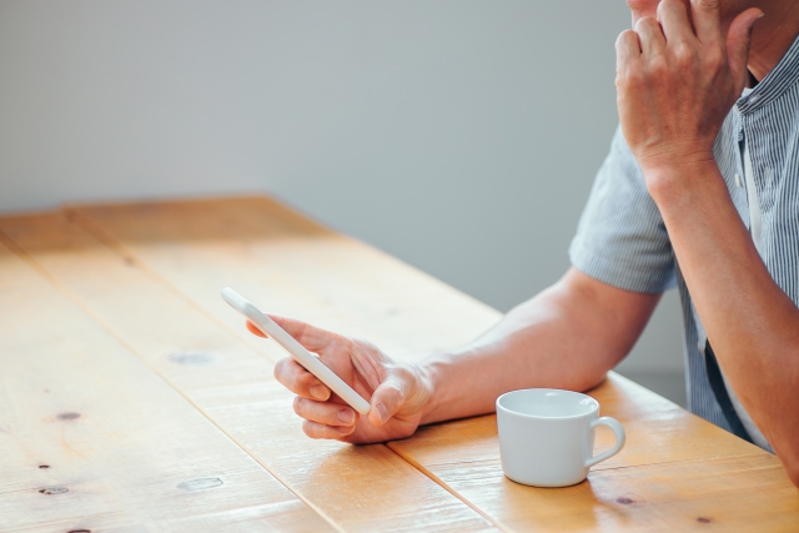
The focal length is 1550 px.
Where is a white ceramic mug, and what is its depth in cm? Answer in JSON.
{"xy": [551, 436], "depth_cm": 114.6}
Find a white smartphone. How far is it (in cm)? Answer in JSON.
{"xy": [296, 350], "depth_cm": 118.6}
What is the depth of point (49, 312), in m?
1.625
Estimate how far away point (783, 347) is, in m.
1.180
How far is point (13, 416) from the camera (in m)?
1.308
